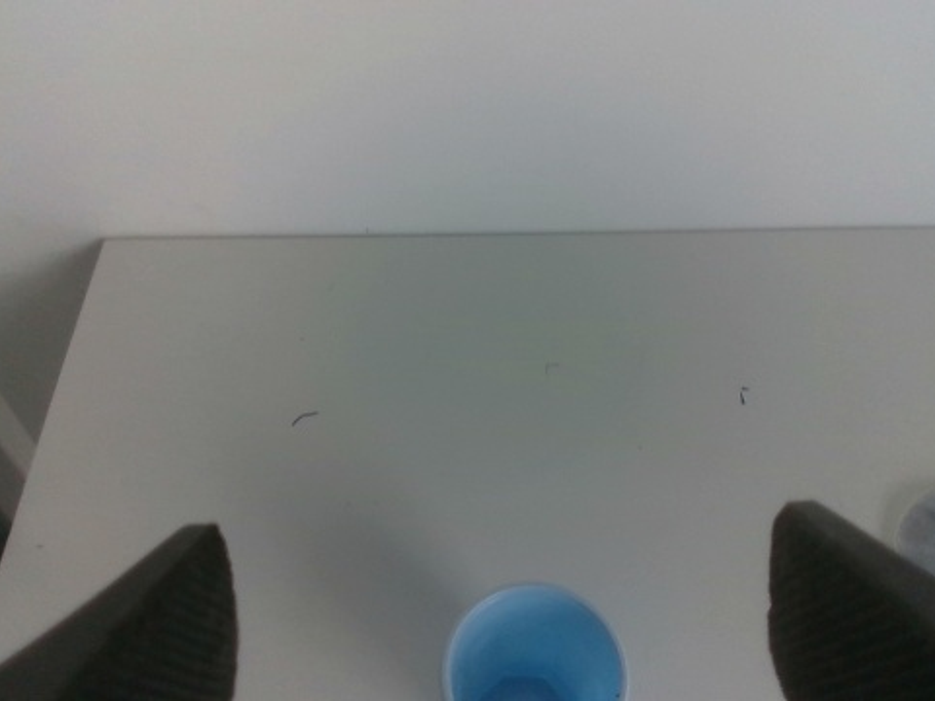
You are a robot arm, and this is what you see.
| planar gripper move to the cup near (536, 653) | right: 2.1 centimeters, down: 19.5 centimeters |
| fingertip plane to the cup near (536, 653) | 22.0 centimeters |
